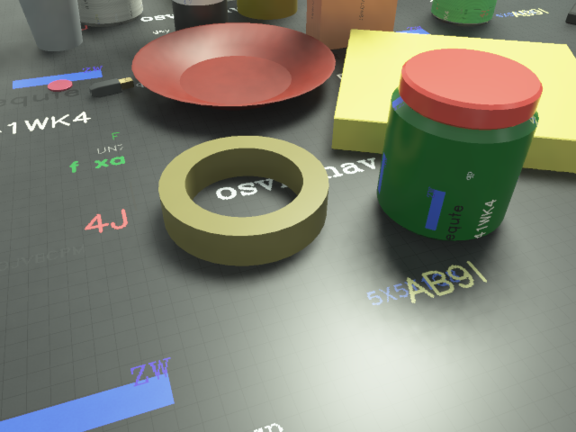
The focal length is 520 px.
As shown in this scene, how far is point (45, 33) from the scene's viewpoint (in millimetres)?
536

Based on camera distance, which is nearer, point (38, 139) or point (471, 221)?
point (471, 221)

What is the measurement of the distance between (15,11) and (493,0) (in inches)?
22.64

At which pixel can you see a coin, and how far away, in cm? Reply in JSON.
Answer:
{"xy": [59, 85], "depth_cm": 48.4}

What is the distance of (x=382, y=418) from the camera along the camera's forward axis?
0.780ft

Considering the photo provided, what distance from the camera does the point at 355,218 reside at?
347mm

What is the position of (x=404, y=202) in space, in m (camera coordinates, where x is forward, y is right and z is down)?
(0.321, 0.072, -0.009)

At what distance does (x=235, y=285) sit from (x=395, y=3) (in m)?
0.399

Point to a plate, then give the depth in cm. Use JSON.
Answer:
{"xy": [233, 65], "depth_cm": 52.1}

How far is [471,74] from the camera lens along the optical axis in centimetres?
29.8

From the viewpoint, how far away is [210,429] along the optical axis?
0.233 metres

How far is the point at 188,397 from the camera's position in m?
0.245

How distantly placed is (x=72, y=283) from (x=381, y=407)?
0.182 m

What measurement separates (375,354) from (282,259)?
8.3 centimetres

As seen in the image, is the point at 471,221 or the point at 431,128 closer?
the point at 431,128

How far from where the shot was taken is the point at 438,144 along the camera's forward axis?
0.286 meters

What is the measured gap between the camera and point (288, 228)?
0.993 feet

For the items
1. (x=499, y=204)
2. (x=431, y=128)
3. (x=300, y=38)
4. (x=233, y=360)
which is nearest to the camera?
(x=233, y=360)

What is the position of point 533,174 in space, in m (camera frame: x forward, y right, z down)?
(0.390, 0.182, -0.031)
